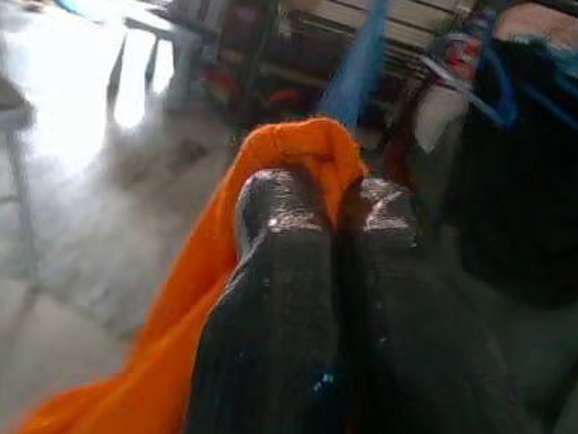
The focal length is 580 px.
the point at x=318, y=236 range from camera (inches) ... 3
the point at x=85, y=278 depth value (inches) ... 46
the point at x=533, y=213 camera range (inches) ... 37
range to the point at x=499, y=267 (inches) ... 40
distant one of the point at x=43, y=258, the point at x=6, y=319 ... point at x=43, y=258
